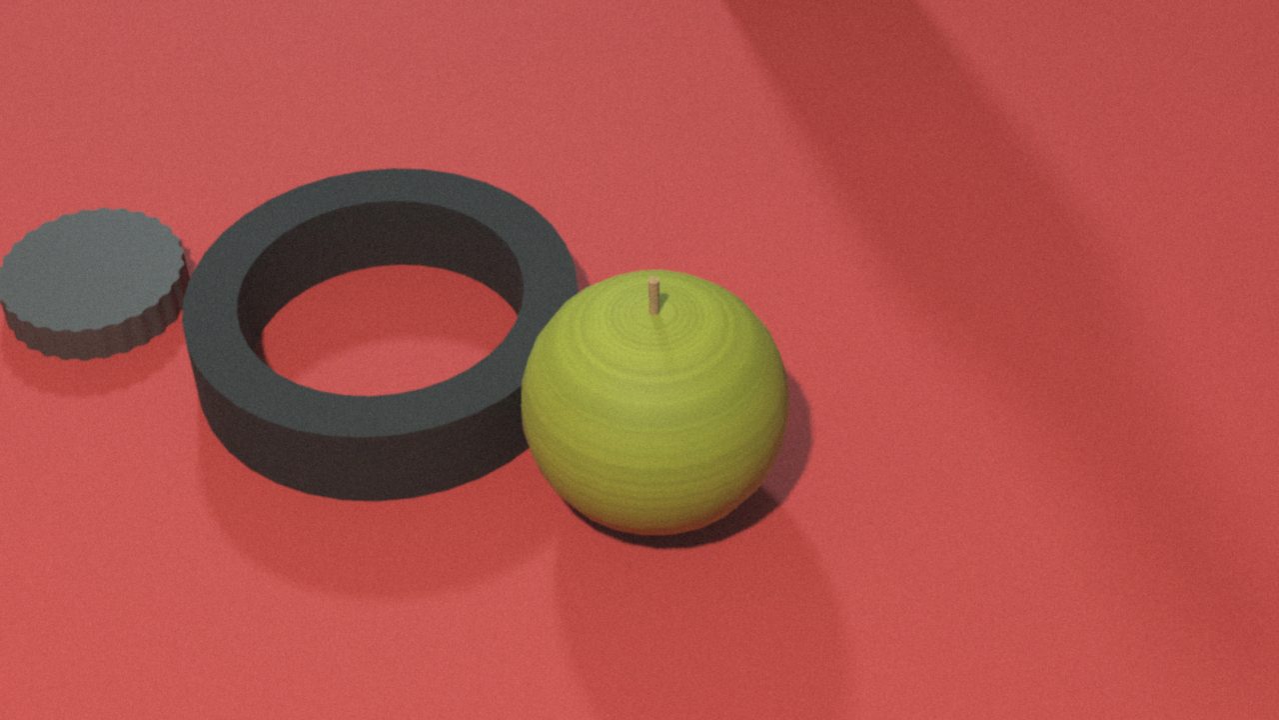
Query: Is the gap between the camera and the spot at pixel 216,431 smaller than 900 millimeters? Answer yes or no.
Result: yes
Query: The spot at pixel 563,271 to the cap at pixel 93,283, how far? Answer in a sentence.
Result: A straight line from the spot at pixel 563,271 to the cap at pixel 93,283 would be 132 millimeters long.
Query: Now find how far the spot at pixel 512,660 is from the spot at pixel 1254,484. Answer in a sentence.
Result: Going straight from the spot at pixel 1254,484 to the spot at pixel 512,660 covers 195 millimeters.
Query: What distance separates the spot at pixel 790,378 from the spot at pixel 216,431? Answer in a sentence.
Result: Taking depth into account, the spot at pixel 790,378 and the spot at pixel 216,431 are 153 millimeters apart.
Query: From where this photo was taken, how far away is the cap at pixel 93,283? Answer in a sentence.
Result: The depth of the cap at pixel 93,283 is 561 millimeters.
